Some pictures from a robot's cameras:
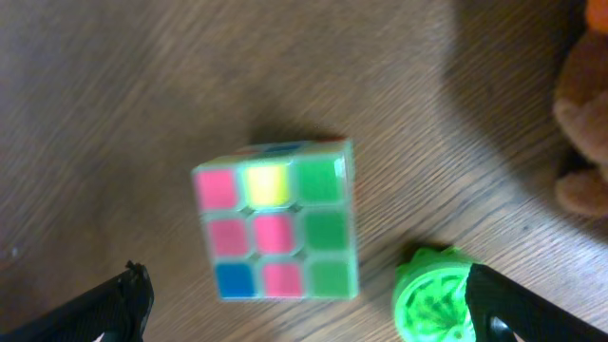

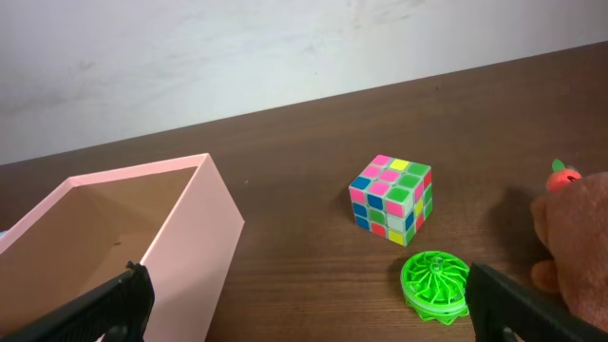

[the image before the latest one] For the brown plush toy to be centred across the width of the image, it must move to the left.
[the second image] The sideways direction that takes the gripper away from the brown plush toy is left.
